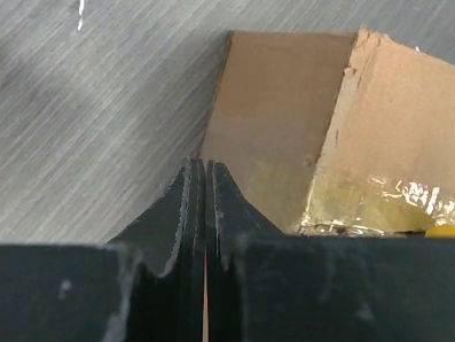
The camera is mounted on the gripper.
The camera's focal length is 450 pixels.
How big is the sideways gap from the hand to the box near (355,133), and which way?
Answer: That's 2.4 inches to the right.
Forward gap along the approach axis between gripper tips and the box near (355,133)?
Answer: Something like 1.0 inches.
